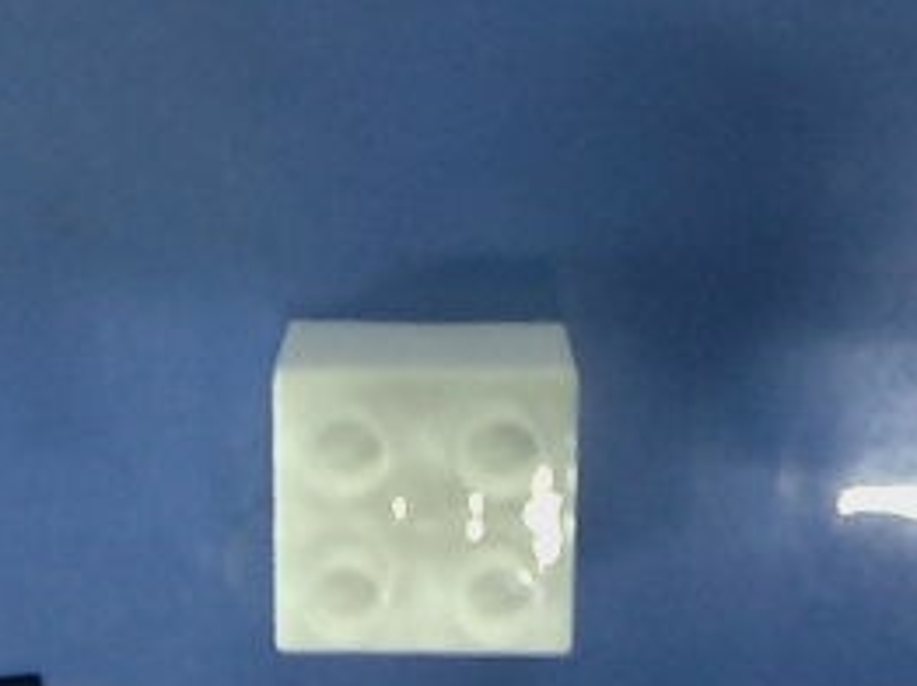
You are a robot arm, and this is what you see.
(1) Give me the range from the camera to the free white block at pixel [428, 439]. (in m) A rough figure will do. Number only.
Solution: 0.18
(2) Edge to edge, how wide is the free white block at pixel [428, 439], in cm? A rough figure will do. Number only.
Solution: 3
